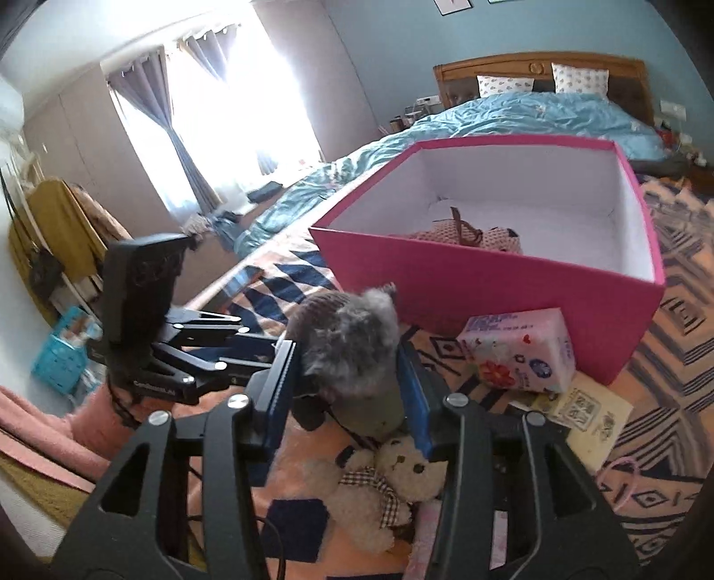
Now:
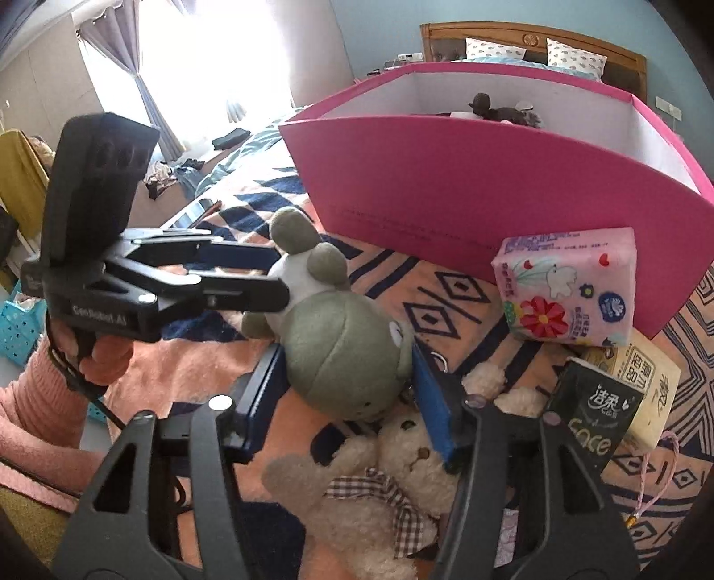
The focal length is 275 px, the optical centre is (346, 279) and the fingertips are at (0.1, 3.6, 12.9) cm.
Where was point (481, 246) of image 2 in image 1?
[456, 321]
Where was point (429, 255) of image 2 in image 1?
[425, 325]
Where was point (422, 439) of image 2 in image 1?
[402, 451]
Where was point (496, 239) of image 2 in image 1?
[467, 317]
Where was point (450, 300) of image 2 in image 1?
[439, 359]
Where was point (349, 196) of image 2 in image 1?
[363, 284]
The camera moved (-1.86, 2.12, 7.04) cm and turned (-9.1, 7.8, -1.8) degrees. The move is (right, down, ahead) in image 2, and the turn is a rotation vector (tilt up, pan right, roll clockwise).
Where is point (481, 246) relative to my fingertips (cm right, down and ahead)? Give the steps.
Match in image 1: (456, 321)
Lens distortion: small
With the camera's turn undone = (456, 321) rotated by (9.1, -7.8, 1.8) degrees = (413, 279)
Disparity in x = 413 - 481 = -68 px
Pixels from centre = 413 - 346 = 67 px
Depth = (focal length · move right - pixels from centre · move ahead) / disparity = (275 · (-1.86) - 67 · 7.04) / (-68) = (-511.5 - 471.68) / (-68) = -983.18 / (-68) = 14.5 cm
Right of the camera ≈ 7.9 cm
Down from the camera ≈ -1.9 cm
Offset = (right, down, depth) - fingertips = (7.9, -1.9, 14.5) - (0.1, 3.6, 12.9) = (7.8, -5.5, 1.6) cm
Between the fingers? no
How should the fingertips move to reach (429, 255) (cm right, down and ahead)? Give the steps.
Match in image 1: (425, 325)
Lens distortion: small
With the camera's turn undone = (425, 325) rotated by (9.1, -7.8, 1.8) degrees = (384, 282)
Disparity in x = 384 - 429 = -45 px
Pixels from centre = 384 - 346 = 38 px
Depth = (focal length · move right - pixels from centre · move ahead) / disparity = (275 · (-1.86) - 38 · 7.04) / (-45) = (-511.5 - 267.52) / (-45) = -779.02 / (-45) = 17.3 cm
Right of the camera ≈ 5.4 cm
Down from the camera ≈ -1.6 cm
Offset = (right, down, depth) - fingertips = (5.4, -1.6, 17.3) - (0.1, 3.6, 12.9) = (5.3, -5.2, 4.4) cm
Between the fingers? no
